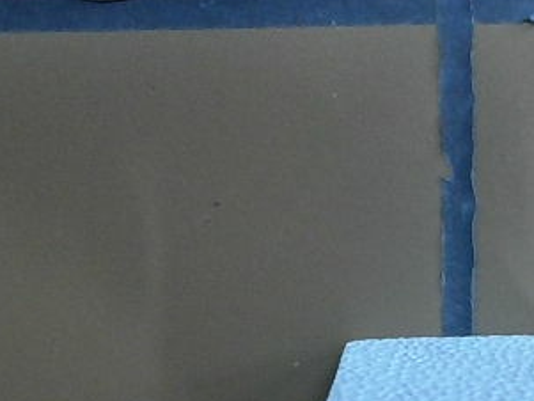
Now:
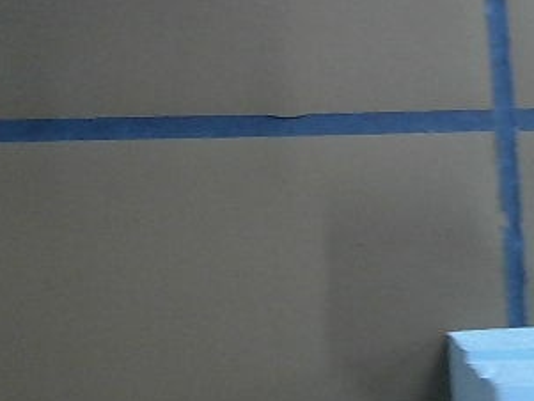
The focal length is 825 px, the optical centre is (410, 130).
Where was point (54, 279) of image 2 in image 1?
out of view
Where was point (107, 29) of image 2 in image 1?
out of view
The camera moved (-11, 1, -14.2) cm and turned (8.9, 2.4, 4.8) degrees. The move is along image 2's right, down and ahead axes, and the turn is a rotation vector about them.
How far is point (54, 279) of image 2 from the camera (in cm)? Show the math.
Match in image 1: out of view, so can't triangulate
Depth by eye ≈ 35.3 cm
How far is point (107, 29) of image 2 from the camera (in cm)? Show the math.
Match in image 1: out of view, so can't triangulate
Depth by eye ≈ 36.8 cm
